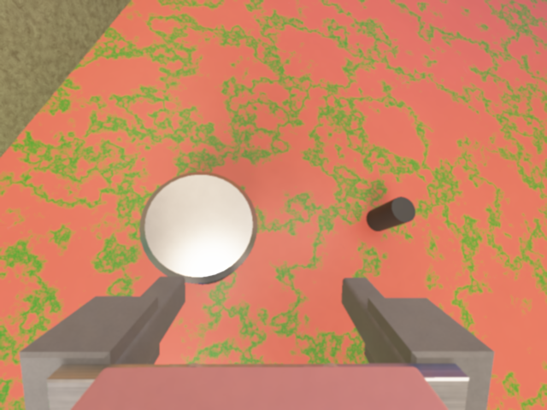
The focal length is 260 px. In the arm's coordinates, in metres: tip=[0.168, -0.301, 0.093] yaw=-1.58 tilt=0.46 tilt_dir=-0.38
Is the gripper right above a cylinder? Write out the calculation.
Cylinder: pixel (391, 214)
Where the gripper would land: (240, 288)
Error right in the picture ≈ 0.149 m
Error up in the picture ≈ 0.074 m
Picture right, in the arm's axes = (cos(yaw), sin(yaw)) = (cos(-1.58), sin(-1.58)) = (-0.009, -1.000)
Picture up, in the arm's axes = (-sin(yaw), cos(yaw)) = (1.000, -0.009)
Move = error right × picture right + error up × picture up = 0.149 × (-0.009, -1.000) + 0.074 × (1.000, -0.009) = (0.073, -0.150) m
Target = tip + move = (0.168, -0.301) + (0.073, -0.150) = (0.241, -0.451) m
Distance to move = √(0.073² + (-0.150)²) = 0.167 m
Lined up (within 0.02 m)? 0.167 ≥ 0.02, so no
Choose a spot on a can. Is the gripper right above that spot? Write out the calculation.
Can: pixel (198, 227)
Where the gripper would land: (240, 288)
Error right in the picture ≈ -0.037 m
Error up in the picture ≈ 0.038 m
Picture right, in the arm's axes = (cos(yaw), sin(yaw)) = (cos(-1.58), sin(-1.58)) = (-0.009, -1.000)
Picture up, in the arm's axes = (-sin(yaw), cos(yaw)) = (1.000, -0.009)
Move = error right × picture right + error up × picture up = -0.037 × (-0.009, -1.000) + 0.038 × (1.000, -0.009) = (0.038, 0.037) m
Target = tip + move = (0.168, -0.301) + (0.038, 0.037) = (0.206, -0.264) m
Distance to move = √(0.038² + 0.037²) = 0.053 m
Lined up (within 0.02 m)? 0.053 ≥ 0.02, so no
